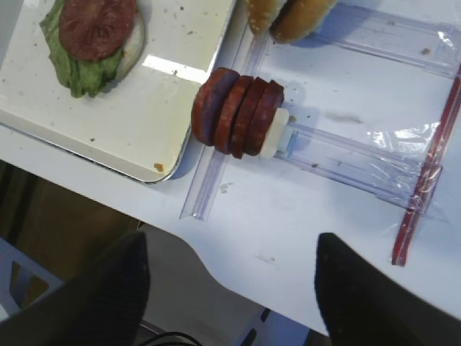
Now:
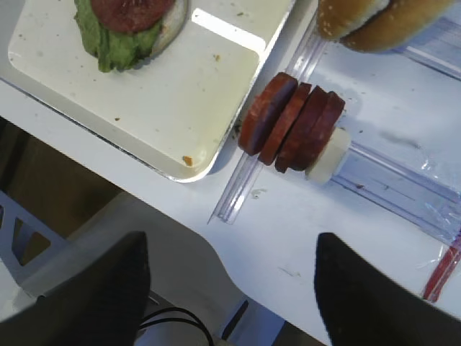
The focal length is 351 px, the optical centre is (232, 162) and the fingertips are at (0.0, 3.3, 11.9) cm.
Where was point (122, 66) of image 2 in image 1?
[92, 91]
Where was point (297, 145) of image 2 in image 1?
[244, 127]
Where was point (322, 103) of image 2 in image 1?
[261, 88]
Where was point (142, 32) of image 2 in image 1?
[107, 58]
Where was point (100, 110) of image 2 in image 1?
[77, 134]
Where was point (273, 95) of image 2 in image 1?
[214, 84]
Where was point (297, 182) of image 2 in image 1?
[259, 170]
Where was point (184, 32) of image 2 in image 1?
[144, 55]
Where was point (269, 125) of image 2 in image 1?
[217, 113]
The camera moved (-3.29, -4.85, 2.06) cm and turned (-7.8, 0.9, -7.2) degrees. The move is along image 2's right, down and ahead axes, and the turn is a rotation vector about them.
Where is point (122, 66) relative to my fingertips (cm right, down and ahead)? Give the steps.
Match in image 1: (92, 91)
Lens distortion: small
Without the rotation = (92, 91) rotated by (7.8, -0.9, 7.2) degrees = (93, 20)
Disparity in y = 20 - 66 = -46 px
Pixels from centre = 20 - 162 = -142 px
Depth = (focal length · move down - pixels from centre · move ahead) / disparity = (351 · (-4.85) - (-142) · 2.06) / (-46) = (-1702.35 - (-292.52)) / (-46) = -1409.83 / (-46) = 30.6 cm
Right of the camera = (x - centre x) · depth / focal length = (122 - 232) · 30.6 / 351 = -9.6 cm
Down from the camera = (y - centre y) · depth / focal length = (66 - 162) · 30.6 / 351 = -8.4 cm
Offset = (right, down, depth) - fingertips = (-9.6, -8.4, 30.6) - (0.0, 3.3, 11.9) = (-9.6, -11.7, 18.7) cm
Between the fingers? no
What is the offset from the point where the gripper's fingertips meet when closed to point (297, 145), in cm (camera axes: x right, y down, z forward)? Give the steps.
Match in image 1: (244, 127)
Lens distortion: small
Without the rotation = (244, 127) rotated by (7.8, -0.9, 7.2) degrees = (246, 79)
Disparity in y = 79 - 145 = -66 px
Pixels from centre = 79 - 162 = -83 px
Depth = (focal length · move down - pixels from centre · move ahead) / disparity = (351 · (-4.85) - (-83) · 2.06) / (-66) = (-1702.35 - (-170.98)) / (-66) = -1531.37 / (-66) = 23.2 cm
Right of the camera = (x - centre x) · depth / focal length = (297 - 232) · 23.2 / 351 = 4.3 cm
Down from the camera = (y - centre y) · depth / focal length = (145 - 162) · 23.2 / 351 = -1.1 cm
Offset = (right, down, depth) - fingertips = (4.3, -1.1, 23.2) - (0.0, 3.3, 11.9) = (4.3, -4.4, 11.3) cm
Between the fingers? no
